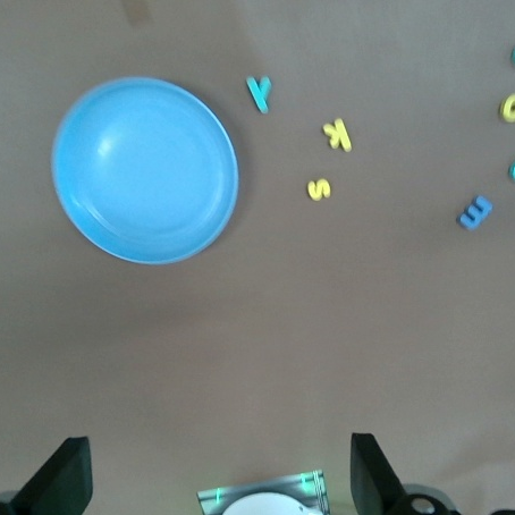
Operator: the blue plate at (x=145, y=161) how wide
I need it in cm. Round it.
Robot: Somewhere near 20 cm.
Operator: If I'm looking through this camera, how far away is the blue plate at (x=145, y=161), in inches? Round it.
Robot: Approximately 19 in.
